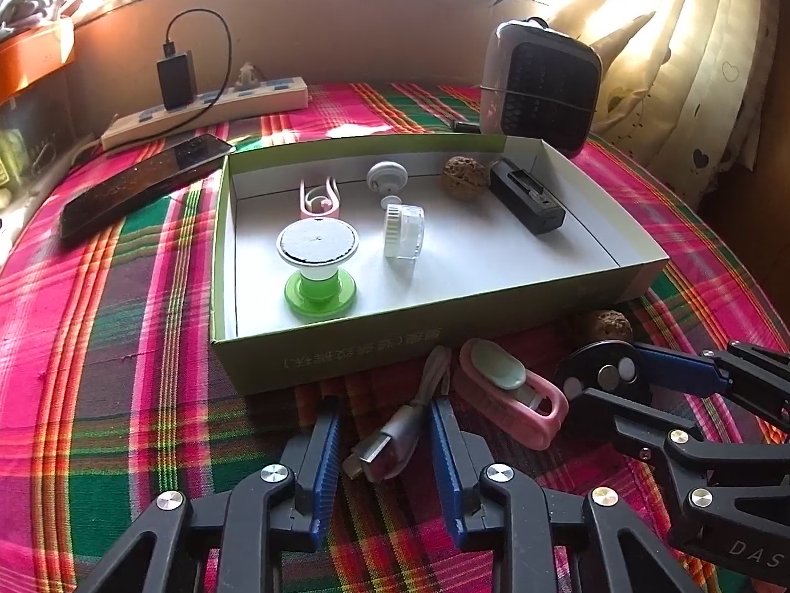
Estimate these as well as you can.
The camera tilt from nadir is 43°.
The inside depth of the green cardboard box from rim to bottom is 0.036 meters.
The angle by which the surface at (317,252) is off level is 1°.
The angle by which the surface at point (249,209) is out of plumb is 88°.
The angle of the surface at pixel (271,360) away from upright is 1°.
